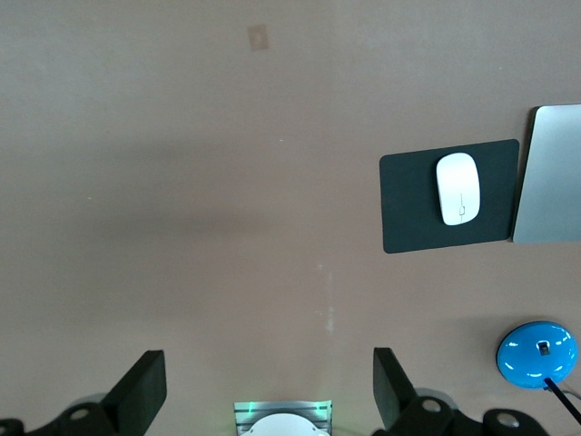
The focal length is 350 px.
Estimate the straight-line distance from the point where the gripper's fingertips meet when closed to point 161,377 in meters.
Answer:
0.049

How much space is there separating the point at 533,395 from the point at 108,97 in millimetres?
921

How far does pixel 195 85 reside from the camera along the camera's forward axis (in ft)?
1.579

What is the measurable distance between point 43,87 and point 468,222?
656 mm

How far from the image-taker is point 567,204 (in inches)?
21.40

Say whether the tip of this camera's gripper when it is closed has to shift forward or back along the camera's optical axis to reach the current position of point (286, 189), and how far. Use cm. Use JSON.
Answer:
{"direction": "forward", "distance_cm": 37.1}

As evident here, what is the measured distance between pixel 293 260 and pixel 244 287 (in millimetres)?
98

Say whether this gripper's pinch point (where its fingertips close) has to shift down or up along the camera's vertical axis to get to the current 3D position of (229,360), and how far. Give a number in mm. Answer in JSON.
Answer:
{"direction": "down", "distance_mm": 196}

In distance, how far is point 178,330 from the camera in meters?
0.630

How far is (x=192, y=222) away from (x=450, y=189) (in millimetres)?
397

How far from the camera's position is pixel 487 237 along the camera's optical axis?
0.567 metres

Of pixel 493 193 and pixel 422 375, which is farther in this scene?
pixel 422 375

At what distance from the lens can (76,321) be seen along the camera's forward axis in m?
0.622

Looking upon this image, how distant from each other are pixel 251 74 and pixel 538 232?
50.7 cm

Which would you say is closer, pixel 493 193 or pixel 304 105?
pixel 304 105

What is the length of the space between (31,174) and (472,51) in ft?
2.156

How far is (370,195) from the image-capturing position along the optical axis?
0.541 metres

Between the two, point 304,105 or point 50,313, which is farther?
point 50,313

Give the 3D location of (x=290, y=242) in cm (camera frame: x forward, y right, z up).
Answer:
(56.7, -0.4, -3.2)

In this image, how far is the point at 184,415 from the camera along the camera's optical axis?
707 millimetres

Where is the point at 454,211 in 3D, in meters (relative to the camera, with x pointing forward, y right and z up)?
(0.531, 0.244, 0.016)

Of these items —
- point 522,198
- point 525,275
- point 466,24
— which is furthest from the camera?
point 525,275

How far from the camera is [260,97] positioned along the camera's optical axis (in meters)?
0.487

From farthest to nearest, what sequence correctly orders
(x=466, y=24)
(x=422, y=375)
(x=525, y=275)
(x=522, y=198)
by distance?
(x=422, y=375)
(x=525, y=275)
(x=522, y=198)
(x=466, y=24)

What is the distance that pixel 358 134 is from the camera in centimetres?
50.7

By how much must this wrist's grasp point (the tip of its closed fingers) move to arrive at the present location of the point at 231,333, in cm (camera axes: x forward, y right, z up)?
(46.9, -10.0, -13.9)

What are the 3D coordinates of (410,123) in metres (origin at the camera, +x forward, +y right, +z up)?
(0.502, 0.168, 0.140)
